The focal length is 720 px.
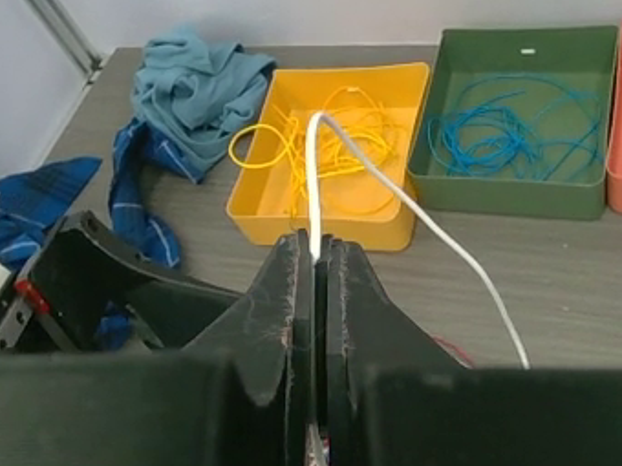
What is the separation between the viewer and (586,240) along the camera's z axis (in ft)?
2.127

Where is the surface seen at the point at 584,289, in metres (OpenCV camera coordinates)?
(0.240, 0.049, 0.624)

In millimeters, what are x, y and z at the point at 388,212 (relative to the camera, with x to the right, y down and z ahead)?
(80, -22, 733)

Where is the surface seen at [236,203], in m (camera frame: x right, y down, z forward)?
(-0.075, -0.031, 0.741)

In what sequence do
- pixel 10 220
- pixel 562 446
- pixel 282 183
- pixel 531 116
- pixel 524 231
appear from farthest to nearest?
pixel 10 220, pixel 282 183, pixel 531 116, pixel 524 231, pixel 562 446

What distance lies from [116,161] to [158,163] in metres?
0.053

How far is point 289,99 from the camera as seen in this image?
0.833 m

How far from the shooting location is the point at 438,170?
0.734 meters

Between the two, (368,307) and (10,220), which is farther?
(10,220)

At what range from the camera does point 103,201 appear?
2.883 feet

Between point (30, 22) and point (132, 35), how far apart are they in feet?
0.456

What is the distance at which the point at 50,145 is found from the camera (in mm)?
1016

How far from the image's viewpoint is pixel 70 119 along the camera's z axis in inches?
40.58

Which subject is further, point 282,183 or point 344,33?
point 344,33

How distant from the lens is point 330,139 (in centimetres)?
80.5

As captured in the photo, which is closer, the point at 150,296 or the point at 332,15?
the point at 150,296

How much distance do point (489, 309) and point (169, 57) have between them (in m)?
0.470

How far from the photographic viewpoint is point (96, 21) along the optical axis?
1021mm

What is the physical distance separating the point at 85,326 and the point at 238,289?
1.248 ft

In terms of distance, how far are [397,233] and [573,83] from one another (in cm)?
26.4

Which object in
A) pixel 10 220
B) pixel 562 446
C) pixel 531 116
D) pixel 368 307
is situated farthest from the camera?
pixel 10 220

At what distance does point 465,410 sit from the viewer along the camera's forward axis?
33 millimetres

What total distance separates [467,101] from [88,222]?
1.681 feet
